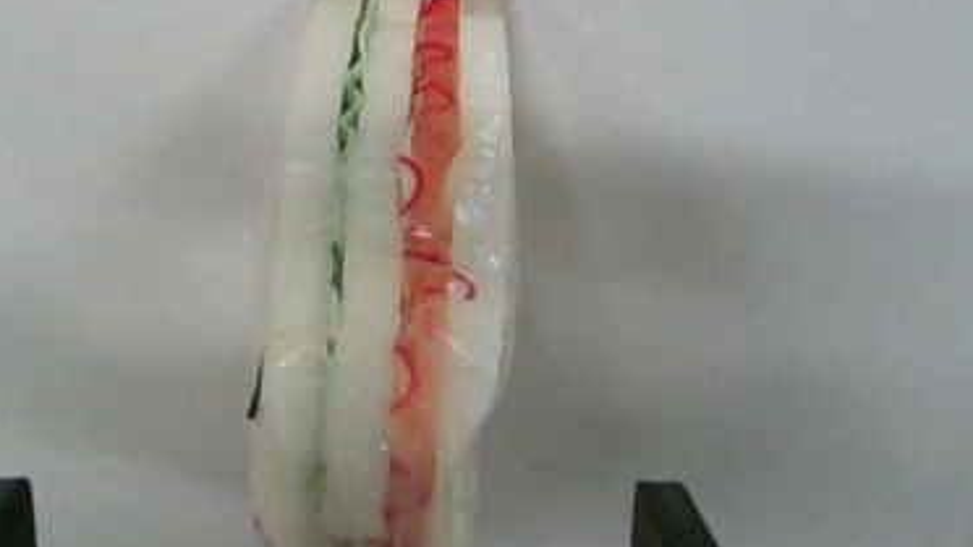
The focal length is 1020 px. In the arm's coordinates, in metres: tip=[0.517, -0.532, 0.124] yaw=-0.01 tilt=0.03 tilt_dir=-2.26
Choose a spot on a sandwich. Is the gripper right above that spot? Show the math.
Sandwich: at (380, 315)
Spot straight below the gripper: (357, 410)
Offset right in the picture ≈ 0.004 m
Offset up in the picture ≈ 0.015 m
Picture right, in the arm's axes = (cos(yaw), sin(yaw)) = (cos(-0.01), sin(-0.01)) = (1.000, -0.010)
Picture up, in the arm's axes = (-sin(yaw), cos(yaw)) = (0.010, 1.000)
Move = offset right · picture right + offset up · picture up = 0.004 · (1.000, -0.010) + 0.015 · (0.010, 1.000) = (0.004, 0.015) m
Goal = tip + move = (0.517, -0.532) + (0.004, 0.015) = (0.521, -0.517) m
Distance to move = √(0.004² + 0.015²) = 0.016 m
Lined up (within 0.02 m)? 0.016 < 0.02, so yes
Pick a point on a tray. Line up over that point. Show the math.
Tray: at (830, 184)
Spot straight below the gripper: (357, 410)
Offset right in the picture ≈ 0.122 m
Offset up in the picture ≈ 0.025 m
Picture right, in the arm's axes = (cos(yaw), sin(yaw)) = (cos(-0.01), sin(-0.01)) = (1.000, -0.010)
Picture up, in the arm's axes = (-sin(yaw), cos(yaw)) = (0.010, 1.000)
Move = offset right · picture right + offset up · picture up = 0.122 · (1.000, -0.010) + 0.025 · (0.010, 1.000) = (0.122, 0.024) m
Goal = tip + move = (0.517, -0.532) + (0.122, 0.024) = (0.639, -0.508) m
Distance to move = √(0.122² + 0.024²) = 0.124 m
Lined up before moving (within 0.02 m)? 0.124 ≥ 0.02, so no
